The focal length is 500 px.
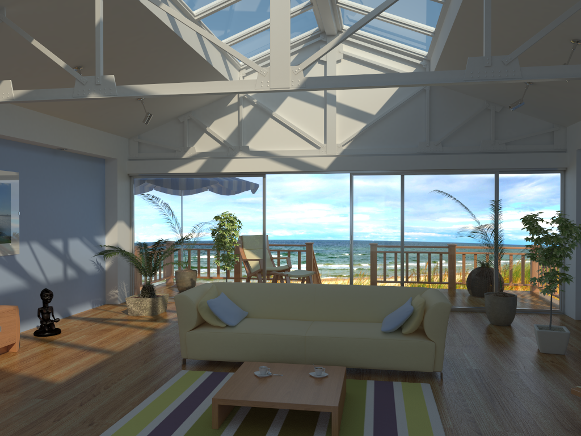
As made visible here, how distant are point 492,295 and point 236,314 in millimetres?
3369

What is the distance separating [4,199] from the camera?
219 inches

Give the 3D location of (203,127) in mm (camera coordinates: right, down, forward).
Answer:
(-1345, -1397, 7770)

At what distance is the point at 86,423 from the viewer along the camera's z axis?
331 cm

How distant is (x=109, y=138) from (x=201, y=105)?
1.45 m

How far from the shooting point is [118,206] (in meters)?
7.64

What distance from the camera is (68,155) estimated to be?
22.1 ft

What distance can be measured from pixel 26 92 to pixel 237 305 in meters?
2.67

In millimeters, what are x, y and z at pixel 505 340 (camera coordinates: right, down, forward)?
(2343, 1330, 5475)

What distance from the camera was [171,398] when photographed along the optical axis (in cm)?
372

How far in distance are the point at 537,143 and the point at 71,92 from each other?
19.6ft

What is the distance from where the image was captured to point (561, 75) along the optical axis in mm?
3187

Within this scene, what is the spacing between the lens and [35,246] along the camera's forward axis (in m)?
6.08

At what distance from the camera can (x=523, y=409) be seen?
356 cm

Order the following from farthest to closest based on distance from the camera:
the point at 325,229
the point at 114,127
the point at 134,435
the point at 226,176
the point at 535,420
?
the point at 325,229 > the point at 226,176 > the point at 114,127 > the point at 535,420 > the point at 134,435

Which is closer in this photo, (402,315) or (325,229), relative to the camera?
(402,315)

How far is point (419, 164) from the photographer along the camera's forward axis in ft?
23.4

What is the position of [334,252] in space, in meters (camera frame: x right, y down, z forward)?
(1.22, 0.97, 14.02)

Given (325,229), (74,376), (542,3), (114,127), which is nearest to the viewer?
(542,3)

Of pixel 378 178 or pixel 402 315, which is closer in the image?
pixel 402 315

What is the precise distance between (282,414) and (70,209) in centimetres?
465

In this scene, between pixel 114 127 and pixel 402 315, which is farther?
pixel 114 127

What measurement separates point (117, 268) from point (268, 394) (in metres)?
5.03
